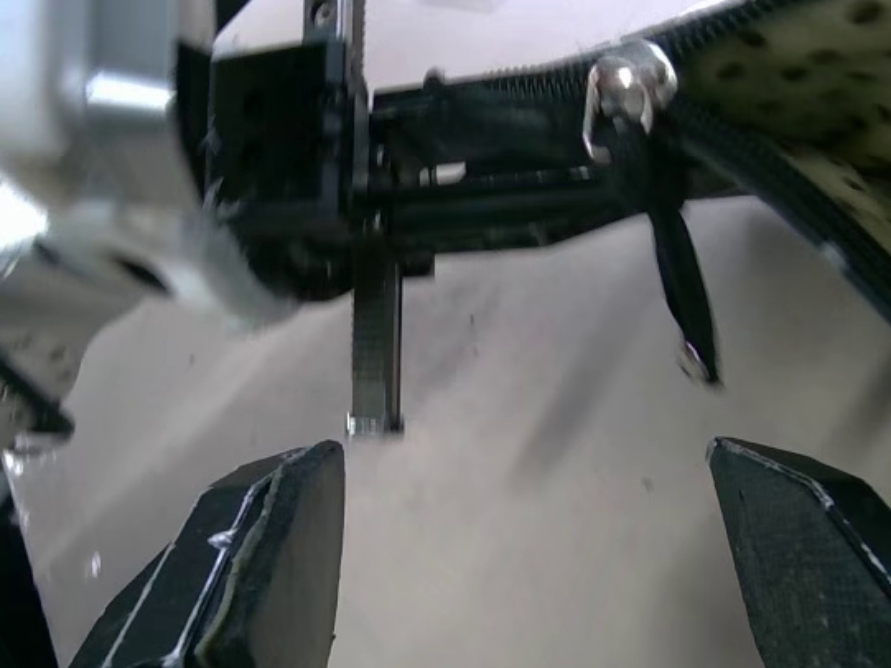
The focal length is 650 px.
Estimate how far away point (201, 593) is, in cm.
6.1
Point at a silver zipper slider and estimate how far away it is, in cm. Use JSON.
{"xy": [648, 79], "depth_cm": 9.8}
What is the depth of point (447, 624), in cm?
17.5
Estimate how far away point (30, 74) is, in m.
0.091
